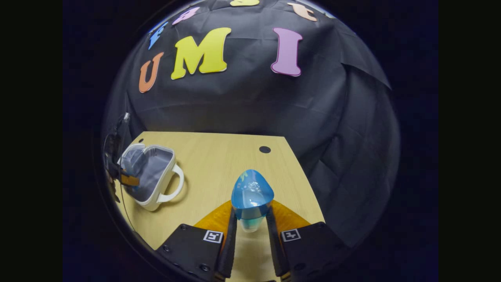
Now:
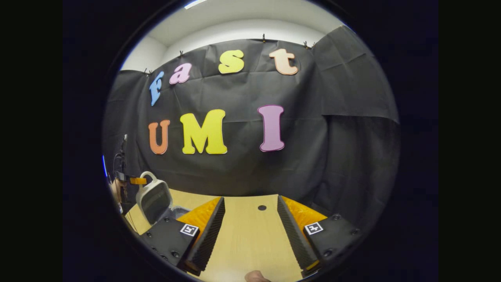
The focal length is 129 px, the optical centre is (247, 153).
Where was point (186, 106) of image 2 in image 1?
[186, 32]
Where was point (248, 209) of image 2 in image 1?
[246, 149]
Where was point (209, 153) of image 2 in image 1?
[203, 72]
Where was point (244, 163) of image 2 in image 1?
[246, 87]
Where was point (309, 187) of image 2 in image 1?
[321, 136]
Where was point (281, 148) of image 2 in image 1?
[296, 75]
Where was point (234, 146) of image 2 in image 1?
[237, 62]
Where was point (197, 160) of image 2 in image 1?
[186, 85]
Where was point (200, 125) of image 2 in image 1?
[197, 44]
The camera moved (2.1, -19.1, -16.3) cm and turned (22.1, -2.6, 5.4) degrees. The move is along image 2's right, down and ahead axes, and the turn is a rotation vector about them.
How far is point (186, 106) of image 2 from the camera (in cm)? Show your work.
In image 1: (186, 32)
Lens distortion: too large to triangulate
Estimated depth ≈ 72.4 cm
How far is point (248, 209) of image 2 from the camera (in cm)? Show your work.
In image 1: (246, 149)
Lens distortion: too large to triangulate
Estimated depth ≈ 70.9 cm
